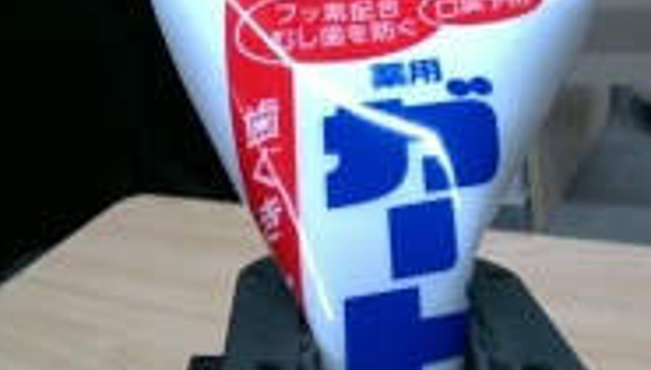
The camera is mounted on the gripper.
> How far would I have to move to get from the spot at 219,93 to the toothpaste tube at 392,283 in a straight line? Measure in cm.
approximately 2.9 cm
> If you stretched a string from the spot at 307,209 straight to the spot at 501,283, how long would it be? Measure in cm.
approximately 2.8 cm
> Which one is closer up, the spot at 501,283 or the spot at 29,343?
the spot at 501,283
